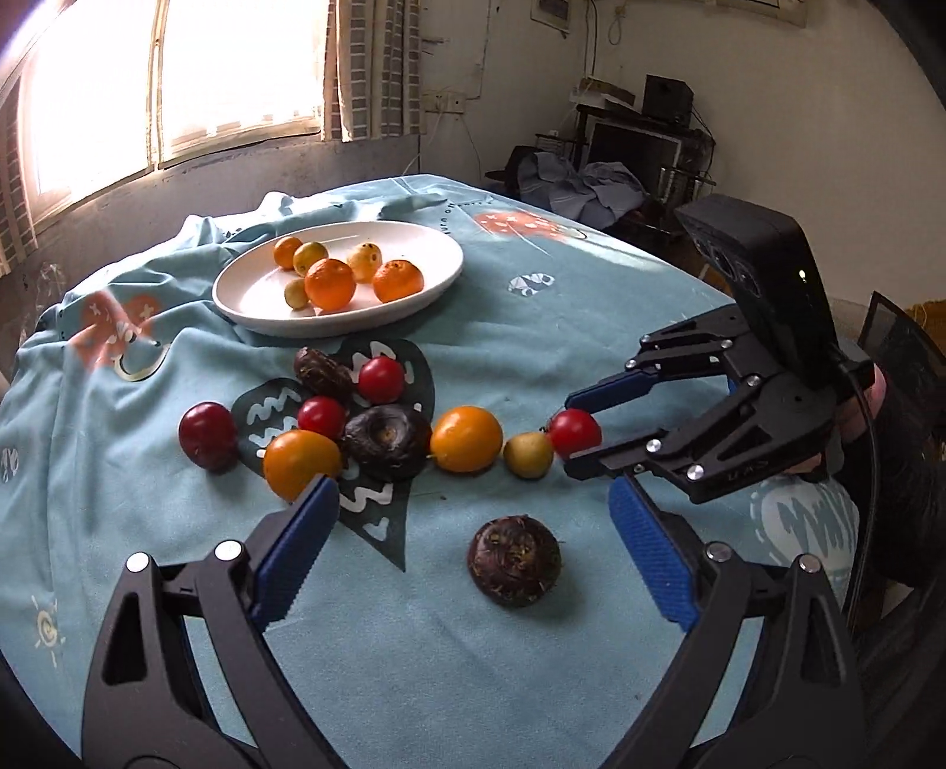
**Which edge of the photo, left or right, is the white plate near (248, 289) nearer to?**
left

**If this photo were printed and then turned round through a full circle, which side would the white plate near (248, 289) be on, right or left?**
left

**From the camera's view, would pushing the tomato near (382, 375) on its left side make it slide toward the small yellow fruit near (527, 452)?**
yes

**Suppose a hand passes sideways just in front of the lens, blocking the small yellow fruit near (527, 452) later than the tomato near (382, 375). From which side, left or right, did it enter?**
left

